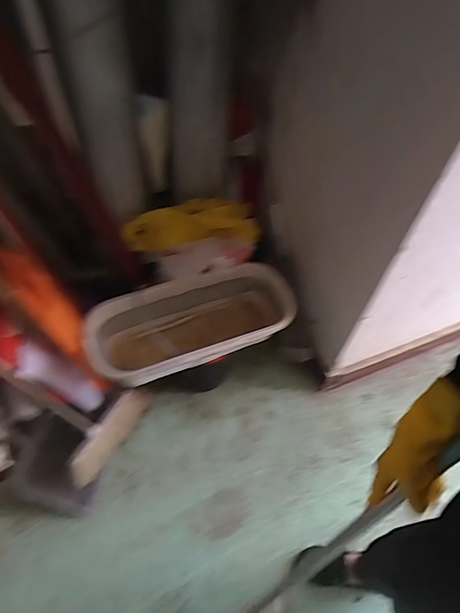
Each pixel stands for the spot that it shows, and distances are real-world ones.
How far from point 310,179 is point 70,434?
3.534 feet

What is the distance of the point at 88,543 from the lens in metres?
1.05

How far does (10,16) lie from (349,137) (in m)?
0.85

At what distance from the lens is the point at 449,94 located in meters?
1.13

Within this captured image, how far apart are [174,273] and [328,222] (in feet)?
1.99

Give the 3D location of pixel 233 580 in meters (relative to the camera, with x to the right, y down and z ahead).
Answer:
(0.008, 0.694, 1.044)

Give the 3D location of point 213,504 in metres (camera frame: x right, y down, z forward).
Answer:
(-0.047, 0.554, 1.152)

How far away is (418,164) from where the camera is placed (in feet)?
4.33

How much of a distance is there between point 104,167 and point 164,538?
3.364 ft

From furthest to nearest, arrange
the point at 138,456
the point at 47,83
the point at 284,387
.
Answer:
the point at 284,387 > the point at 138,456 > the point at 47,83

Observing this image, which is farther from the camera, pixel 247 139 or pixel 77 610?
pixel 247 139

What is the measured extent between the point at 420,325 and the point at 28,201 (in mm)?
1205

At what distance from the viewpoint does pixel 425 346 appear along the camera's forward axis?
1.46 meters

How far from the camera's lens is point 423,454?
0.49m

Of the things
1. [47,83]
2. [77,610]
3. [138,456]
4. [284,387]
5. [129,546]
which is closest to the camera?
[47,83]

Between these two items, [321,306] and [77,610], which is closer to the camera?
[77,610]

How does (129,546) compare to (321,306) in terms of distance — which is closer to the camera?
(129,546)

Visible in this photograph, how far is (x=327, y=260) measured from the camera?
146.1 cm

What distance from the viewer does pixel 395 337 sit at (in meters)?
1.32

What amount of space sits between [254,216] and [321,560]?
3.247 feet

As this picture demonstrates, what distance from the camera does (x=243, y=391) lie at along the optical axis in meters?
1.37

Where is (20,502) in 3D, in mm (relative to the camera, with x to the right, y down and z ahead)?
(-550, 516, 1086)

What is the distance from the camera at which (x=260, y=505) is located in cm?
115.4
